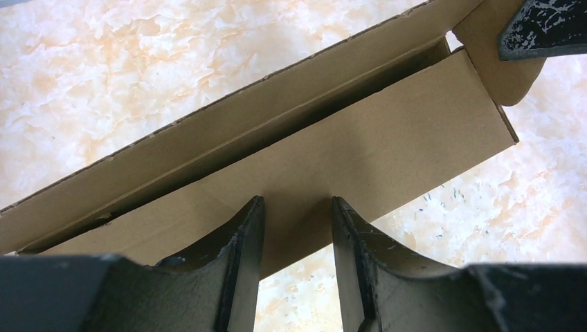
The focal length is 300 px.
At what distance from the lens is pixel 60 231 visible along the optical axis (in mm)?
144

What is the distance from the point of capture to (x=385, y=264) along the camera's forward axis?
2.72 inches

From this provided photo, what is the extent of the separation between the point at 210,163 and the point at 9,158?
1.089 ft

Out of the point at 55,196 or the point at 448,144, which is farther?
the point at 448,144

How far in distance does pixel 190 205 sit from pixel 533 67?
0.563 ft

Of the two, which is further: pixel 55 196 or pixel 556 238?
pixel 556 238

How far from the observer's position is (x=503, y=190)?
338 mm

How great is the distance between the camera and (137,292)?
37mm

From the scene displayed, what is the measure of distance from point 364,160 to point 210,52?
288 mm

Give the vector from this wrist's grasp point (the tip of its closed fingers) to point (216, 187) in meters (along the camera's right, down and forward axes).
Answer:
(-0.041, -0.009, -0.001)

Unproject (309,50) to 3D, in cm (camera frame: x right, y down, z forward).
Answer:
(1.3, -14.3, 36.7)

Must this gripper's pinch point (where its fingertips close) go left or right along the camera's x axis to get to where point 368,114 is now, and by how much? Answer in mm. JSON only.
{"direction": "right", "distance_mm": 36}

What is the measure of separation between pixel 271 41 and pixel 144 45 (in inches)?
6.12

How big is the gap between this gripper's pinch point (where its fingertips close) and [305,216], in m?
0.007

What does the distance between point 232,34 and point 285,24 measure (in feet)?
0.222

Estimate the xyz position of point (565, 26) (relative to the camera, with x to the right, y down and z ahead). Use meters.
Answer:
(0.099, -0.052, 0.110)

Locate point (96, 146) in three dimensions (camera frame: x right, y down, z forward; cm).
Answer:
(-23.0, -2.3, 33.8)

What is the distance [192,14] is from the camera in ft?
1.226

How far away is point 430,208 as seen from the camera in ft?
1.090

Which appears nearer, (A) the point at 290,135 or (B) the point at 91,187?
(B) the point at 91,187

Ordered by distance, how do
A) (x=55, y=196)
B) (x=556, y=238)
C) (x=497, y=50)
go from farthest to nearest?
1. (x=556, y=238)
2. (x=497, y=50)
3. (x=55, y=196)

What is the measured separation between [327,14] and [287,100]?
286mm

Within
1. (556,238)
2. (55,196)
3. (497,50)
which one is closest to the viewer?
(55,196)

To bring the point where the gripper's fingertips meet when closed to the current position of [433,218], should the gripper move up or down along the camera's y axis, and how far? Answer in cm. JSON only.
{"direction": "down", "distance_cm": 3.8}

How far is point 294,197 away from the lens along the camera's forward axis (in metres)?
0.151

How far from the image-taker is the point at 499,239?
327mm

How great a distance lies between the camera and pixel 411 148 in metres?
0.153
